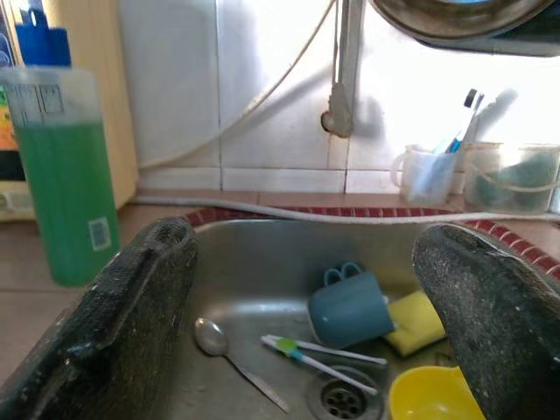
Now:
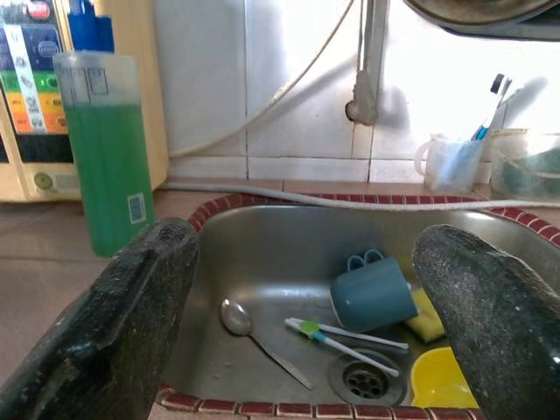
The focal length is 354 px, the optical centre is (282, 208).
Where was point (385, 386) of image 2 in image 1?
[363, 405]
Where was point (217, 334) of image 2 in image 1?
[190, 357]
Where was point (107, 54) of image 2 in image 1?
[61, 69]
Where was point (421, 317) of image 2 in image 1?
[398, 331]
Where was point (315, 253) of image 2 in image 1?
[291, 267]
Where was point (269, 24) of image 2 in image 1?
[241, 31]
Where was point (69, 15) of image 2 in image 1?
[18, 27]
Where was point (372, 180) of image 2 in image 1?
[348, 191]
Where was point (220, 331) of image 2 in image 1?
[195, 352]
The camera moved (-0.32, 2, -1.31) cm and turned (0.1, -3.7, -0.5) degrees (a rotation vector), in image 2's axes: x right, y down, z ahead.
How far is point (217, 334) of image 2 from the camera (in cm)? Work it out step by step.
In image 1: (190, 357)
Lens distortion: small
With the camera's turn undone = (190, 357) rotated by (-0.1, 3.7, 0.5) degrees = (213, 355)
Disparity in y = 355 - 334 = 21 px
Pixels from centre = 355 - 208 = 147 px
Depth = (focal length * move down - pixels from centre * move ahead) / disparity = (354 * 2 - 147 * (-1.31)) / 21 = (708 - (-192.57)) / 21 = 900.57 / 21 = 42.9 cm
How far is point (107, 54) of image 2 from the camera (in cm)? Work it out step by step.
In image 1: (61, 69)
Lens distortion: small
With the camera's turn undone = (61, 69) rotated by (-0.1, 3.7, 0.5) degrees = (93, 73)
Disparity in y = 73 - 54 = 19 px
Pixels from centre = 73 - 208 = -135 px
Depth = (focal length * move down - pixels from centre * move ahead) / disparity = (354 * 2 - (-135) * (-1.31)) / 19 = (708 - 176.85) / 19 = 531.15 / 19 = 28.0 cm
